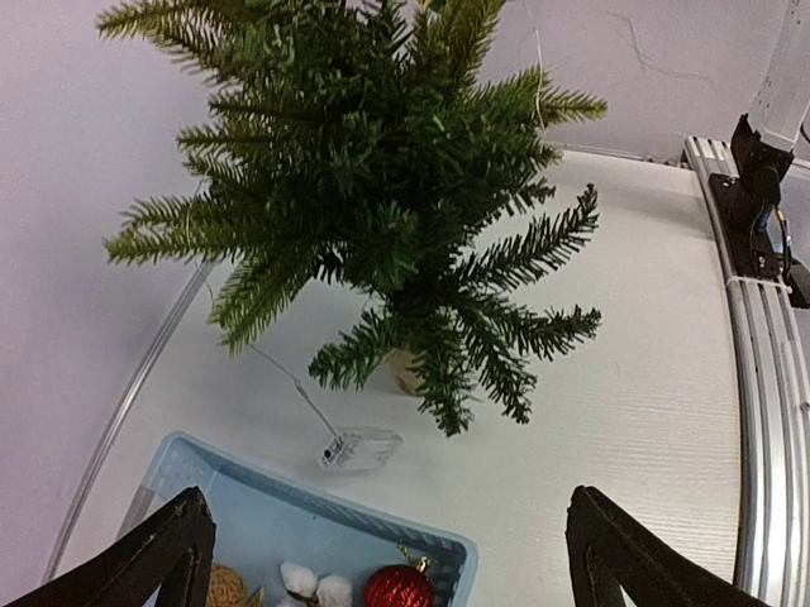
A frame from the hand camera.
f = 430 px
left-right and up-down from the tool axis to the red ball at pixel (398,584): Right: 0.4 cm and down: 23.2 cm.
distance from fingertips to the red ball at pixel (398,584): 25.2 cm.
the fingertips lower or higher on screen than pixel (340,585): Higher.
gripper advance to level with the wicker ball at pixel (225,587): 9.8 cm.
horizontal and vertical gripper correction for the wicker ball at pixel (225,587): Left: 14.6 cm and down: 26.9 cm.
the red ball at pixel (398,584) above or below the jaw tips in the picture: Below.
